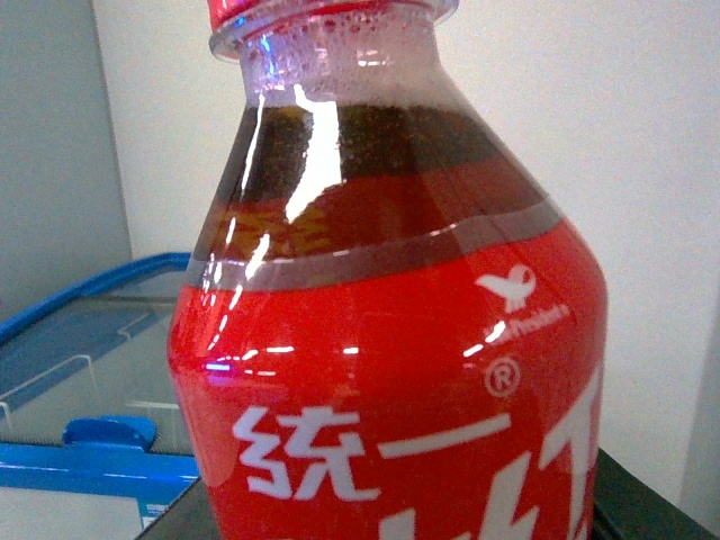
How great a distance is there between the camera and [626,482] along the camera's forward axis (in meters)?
0.073

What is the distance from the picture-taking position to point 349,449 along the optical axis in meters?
0.067

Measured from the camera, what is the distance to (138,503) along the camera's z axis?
38.2cm

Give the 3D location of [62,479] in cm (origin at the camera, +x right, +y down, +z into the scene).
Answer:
(-26.6, 18.3, 39.6)

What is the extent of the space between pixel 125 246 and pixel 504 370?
99.5 centimetres

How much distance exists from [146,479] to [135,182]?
0.678 metres

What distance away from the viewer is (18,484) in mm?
411

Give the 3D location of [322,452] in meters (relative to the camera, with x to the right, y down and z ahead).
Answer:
(-0.006, 0.027, 0.068)

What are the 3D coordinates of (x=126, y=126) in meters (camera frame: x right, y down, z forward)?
(-0.448, -0.286, 0.853)

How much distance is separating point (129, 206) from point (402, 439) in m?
0.979

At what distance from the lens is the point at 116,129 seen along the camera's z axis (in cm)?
86.0

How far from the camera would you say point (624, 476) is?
7.4cm

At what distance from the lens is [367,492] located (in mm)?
68

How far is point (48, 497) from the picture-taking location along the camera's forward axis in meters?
0.407

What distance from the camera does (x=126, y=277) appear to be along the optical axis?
0.821m
